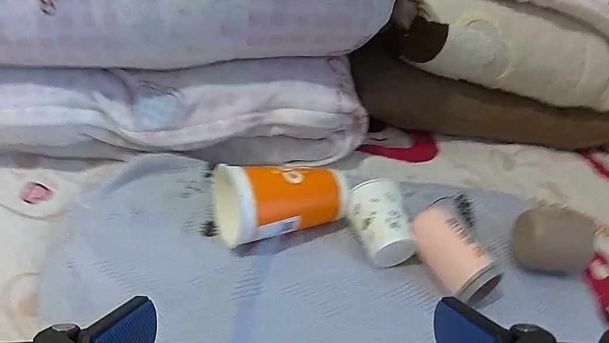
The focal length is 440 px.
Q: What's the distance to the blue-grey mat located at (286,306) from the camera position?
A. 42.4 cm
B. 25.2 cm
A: A.
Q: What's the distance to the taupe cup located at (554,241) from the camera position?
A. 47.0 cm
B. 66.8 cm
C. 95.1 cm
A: A.
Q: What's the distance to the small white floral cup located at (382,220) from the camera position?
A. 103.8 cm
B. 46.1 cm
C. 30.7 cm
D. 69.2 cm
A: B.
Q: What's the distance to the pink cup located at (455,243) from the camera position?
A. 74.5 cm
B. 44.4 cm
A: B.
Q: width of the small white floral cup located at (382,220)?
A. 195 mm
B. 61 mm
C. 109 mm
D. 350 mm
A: B.
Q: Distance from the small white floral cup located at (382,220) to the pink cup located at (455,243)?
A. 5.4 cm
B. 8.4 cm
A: B.
